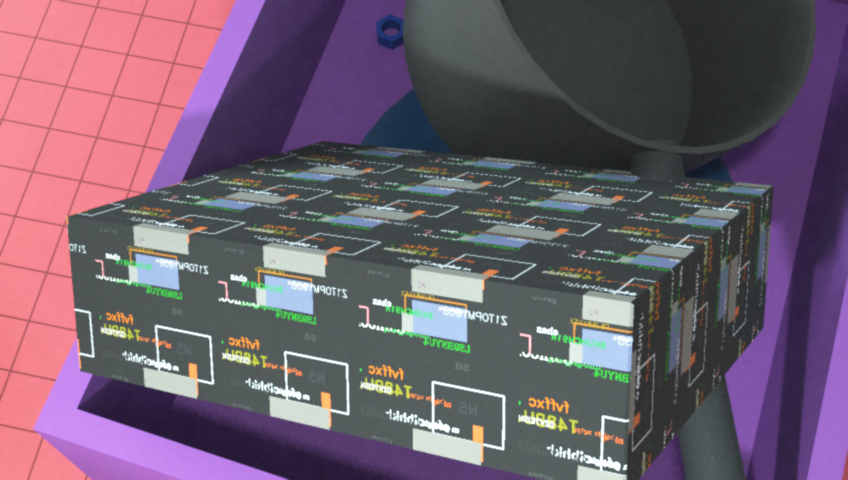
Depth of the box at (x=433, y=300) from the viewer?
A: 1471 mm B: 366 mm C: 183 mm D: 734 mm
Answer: B
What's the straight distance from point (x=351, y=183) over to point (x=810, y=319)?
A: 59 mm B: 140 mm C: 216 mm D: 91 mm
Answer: C
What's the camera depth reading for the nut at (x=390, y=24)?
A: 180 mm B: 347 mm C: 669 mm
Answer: C
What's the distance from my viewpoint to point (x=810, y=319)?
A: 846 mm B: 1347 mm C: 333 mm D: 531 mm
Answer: D
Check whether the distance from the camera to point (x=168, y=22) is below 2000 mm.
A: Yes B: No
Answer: A
